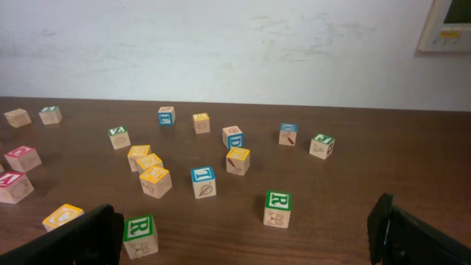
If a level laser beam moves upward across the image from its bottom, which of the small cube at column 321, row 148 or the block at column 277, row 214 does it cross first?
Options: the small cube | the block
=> the block
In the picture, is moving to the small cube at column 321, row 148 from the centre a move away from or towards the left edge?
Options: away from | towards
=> away from
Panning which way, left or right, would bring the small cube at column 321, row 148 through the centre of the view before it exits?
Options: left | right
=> right
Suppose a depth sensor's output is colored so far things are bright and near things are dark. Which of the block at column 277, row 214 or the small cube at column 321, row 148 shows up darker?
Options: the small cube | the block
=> the block
